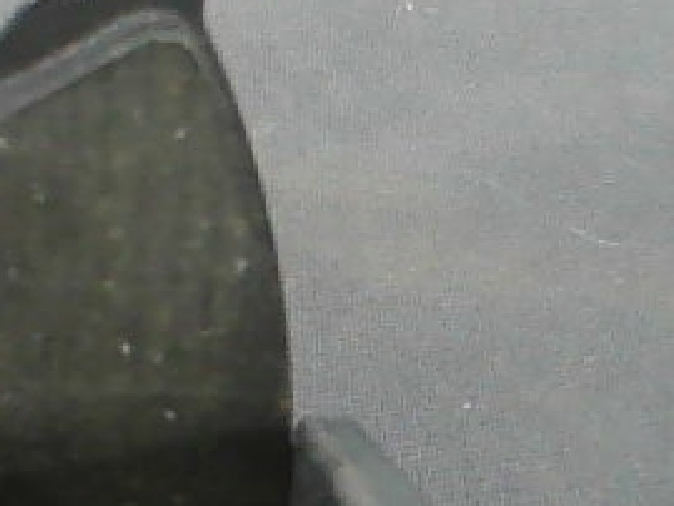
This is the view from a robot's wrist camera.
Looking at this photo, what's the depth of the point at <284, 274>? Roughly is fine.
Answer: Roughly 43 centimetres.
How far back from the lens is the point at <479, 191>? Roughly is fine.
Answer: Roughly 48 centimetres.
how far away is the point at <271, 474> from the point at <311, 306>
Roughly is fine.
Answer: Roughly 30 centimetres.
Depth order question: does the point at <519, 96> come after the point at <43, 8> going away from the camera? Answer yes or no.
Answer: Yes.
